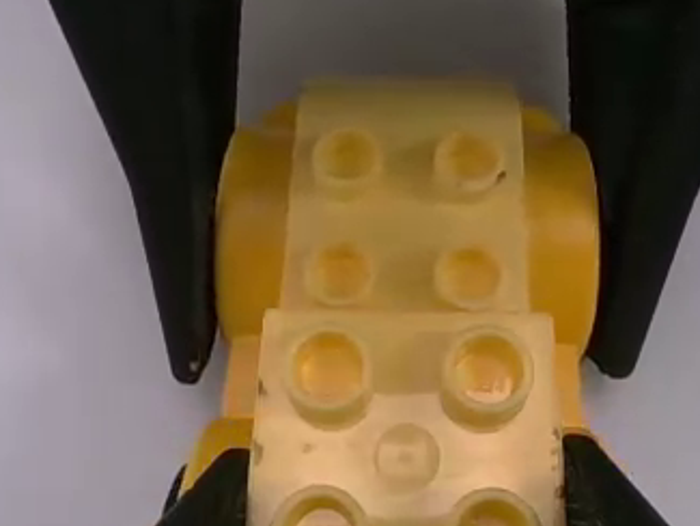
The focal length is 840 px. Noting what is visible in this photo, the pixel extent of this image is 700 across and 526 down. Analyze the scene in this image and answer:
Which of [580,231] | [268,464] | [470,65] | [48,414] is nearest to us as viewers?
[268,464]

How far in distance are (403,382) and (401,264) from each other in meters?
0.018

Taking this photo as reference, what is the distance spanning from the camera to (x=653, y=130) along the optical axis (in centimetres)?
10.4

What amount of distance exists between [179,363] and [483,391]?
0.177 feet

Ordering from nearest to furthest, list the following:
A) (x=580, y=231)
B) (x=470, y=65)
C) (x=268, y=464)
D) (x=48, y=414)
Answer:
(x=268, y=464)
(x=580, y=231)
(x=48, y=414)
(x=470, y=65)

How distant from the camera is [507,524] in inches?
3.29

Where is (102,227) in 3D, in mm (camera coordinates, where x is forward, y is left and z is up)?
(157, 45, 7)

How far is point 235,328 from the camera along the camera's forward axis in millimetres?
117

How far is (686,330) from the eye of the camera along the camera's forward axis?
14.4cm

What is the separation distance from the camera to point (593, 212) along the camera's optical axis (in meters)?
0.110

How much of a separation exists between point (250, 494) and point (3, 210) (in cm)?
9.7

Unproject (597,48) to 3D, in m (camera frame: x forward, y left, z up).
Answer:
(0.120, -0.037, 0.032)

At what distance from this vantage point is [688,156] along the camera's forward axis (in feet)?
0.343

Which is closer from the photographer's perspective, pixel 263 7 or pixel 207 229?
pixel 207 229

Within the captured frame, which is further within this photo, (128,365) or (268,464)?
(128,365)

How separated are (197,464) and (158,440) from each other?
0.040 metres

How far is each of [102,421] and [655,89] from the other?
0.101 metres

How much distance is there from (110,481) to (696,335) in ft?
0.329

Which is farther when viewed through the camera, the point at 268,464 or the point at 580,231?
the point at 580,231

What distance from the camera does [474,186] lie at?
0.342 feet

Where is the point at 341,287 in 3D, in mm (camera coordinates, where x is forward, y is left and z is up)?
(103, 1, -3)

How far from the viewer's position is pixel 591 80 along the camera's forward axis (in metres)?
0.122

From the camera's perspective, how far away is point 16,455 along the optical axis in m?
0.142
